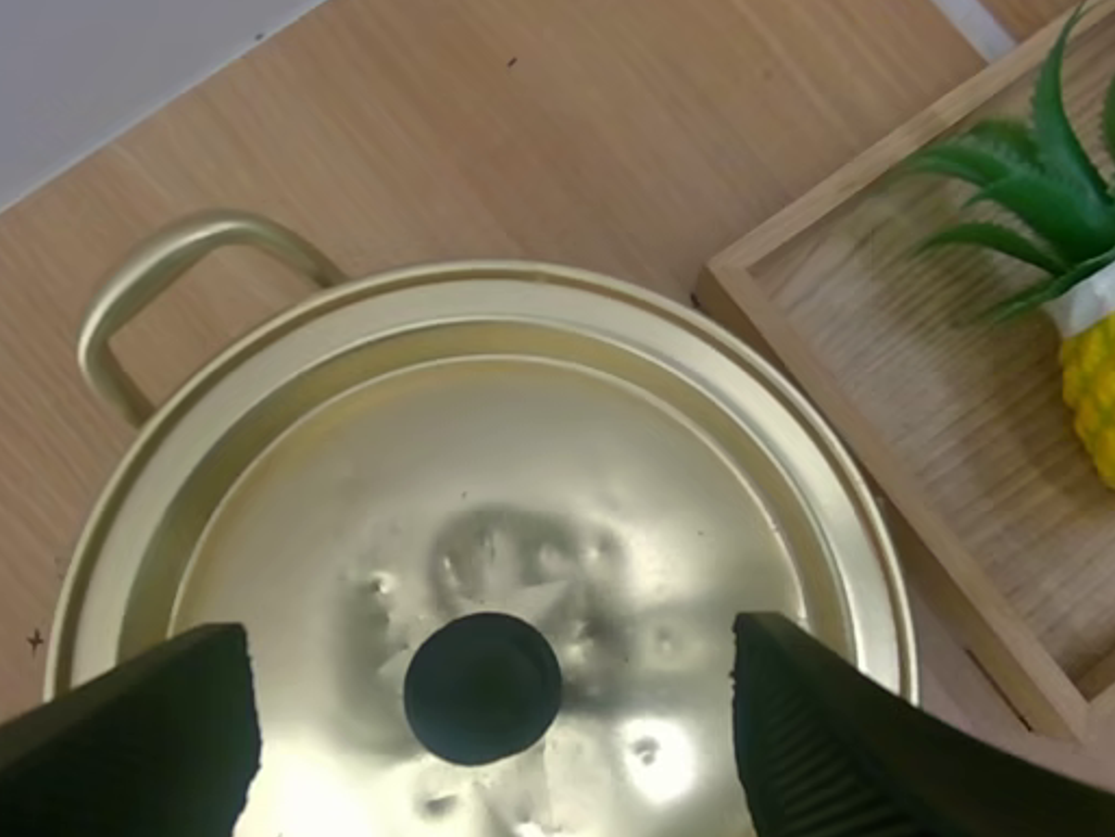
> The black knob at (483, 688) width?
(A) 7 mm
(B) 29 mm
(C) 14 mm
(B)
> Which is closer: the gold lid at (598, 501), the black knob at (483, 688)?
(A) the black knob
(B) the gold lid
(A)
